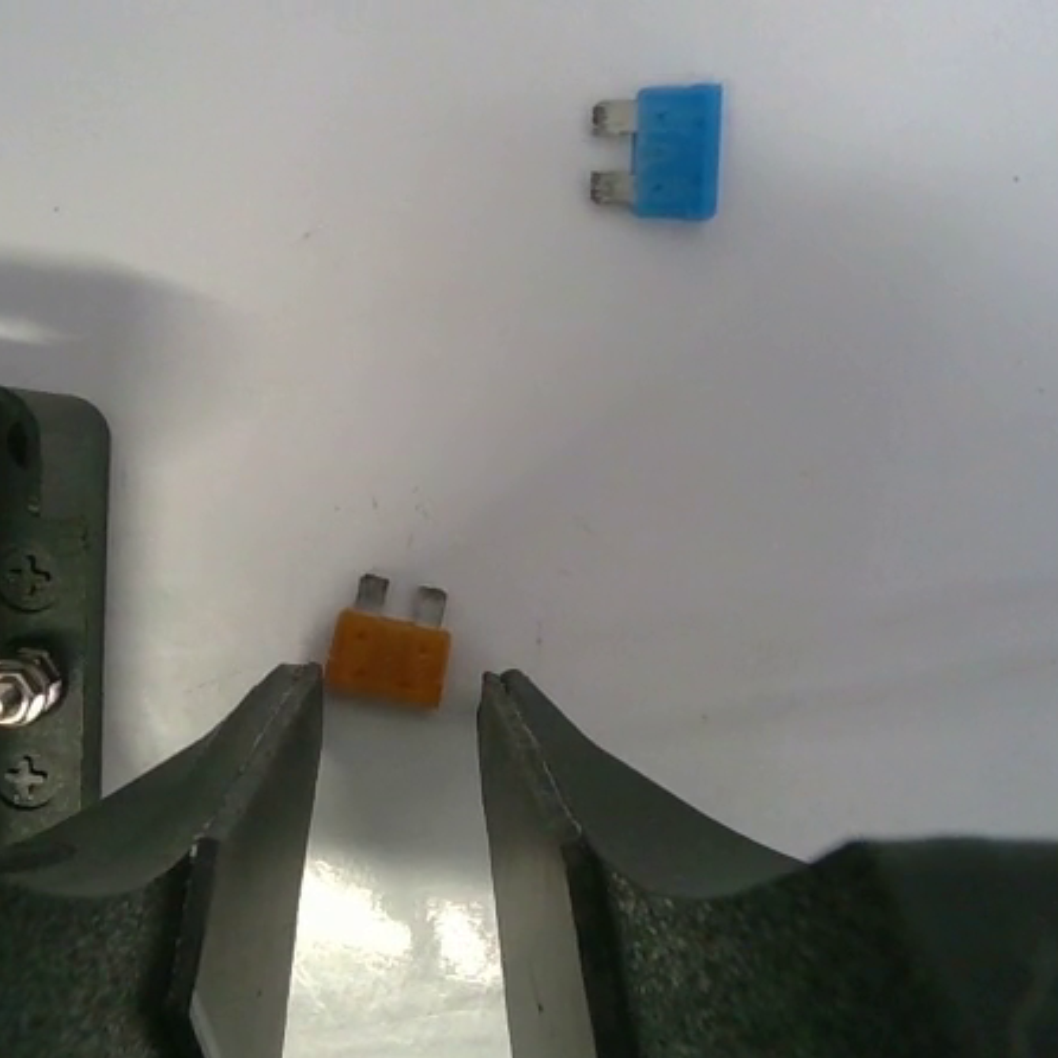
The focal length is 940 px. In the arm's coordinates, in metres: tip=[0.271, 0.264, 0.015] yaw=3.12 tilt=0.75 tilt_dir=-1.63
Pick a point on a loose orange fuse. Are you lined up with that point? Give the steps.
Loose orange fuse: pixel (390, 655)
Going straight down, the gripper lands at: (381, 688)
Error right in the image ≈ 0.001 m
Error up in the image ≈ 0.005 m
Image right, in the arm's axes = (cos(yaw), sin(yaw)) = (cos(3.12), sin(3.12)) = (-1.000, 0.022)
Image up, in the arm's axes = (-sin(yaw), cos(yaw)) = (-0.022, -1.000)
Move = error right · image right + error up · image up = 0.001 · (-1.000, 0.022) + 0.005 · (-0.022, -1.000) = (-0.001, -0.005) m
New position = tip + move = (0.271, 0.264) + (-0.001, -0.005) = (0.270, 0.259) m
Distance to move = √((-0.001)² + (-0.005)²) = 0.005 m
Lined up (within 0.02 m)? 0.005 < 0.02, so yes
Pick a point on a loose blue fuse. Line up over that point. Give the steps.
Loose blue fuse: pixel (672, 119)
Going straight down, the gripper lands at: (381, 688)
Error right in the image ≈ 0.043 m
Error up in the image ≈ 0.086 m
Image right, in the arm's axes = (cos(yaw), sin(yaw)) = (cos(3.12), sin(3.12)) = (-1.000, 0.022)
Image up, in the arm's axes = (-sin(yaw), cos(yaw)) = (-0.022, -1.000)
Move = error right · image right + error up · image up = 0.043 · (-1.000, 0.022) + 0.086 · (-0.022, -1.000) = (-0.045, -0.085) m
New position = tip + move = (0.271, 0.264) + (-0.045, -0.085) = (0.226, 0.179) m
Distance to move = √((-0.045)² + (-0.085)²) = 0.096 m
Already lined up (within 0.02 m)? 0.096 ≥ 0.02, so no
